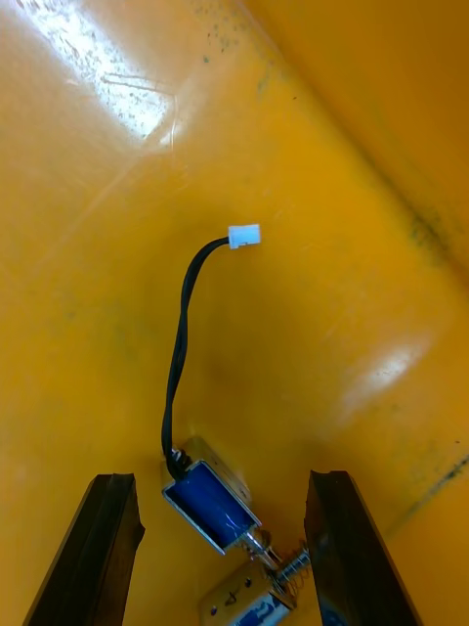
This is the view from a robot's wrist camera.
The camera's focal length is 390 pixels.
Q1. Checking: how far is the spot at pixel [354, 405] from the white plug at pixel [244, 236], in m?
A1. 0.067 metres.

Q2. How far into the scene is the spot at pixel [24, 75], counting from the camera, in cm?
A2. 9.2 centimetres.

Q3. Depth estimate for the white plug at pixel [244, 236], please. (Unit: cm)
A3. 10.8 centimetres.

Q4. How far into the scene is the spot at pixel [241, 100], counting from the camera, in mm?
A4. 101 millimetres.

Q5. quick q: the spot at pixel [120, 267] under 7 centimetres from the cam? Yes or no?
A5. No.

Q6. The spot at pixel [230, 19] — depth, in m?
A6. 0.096 metres.

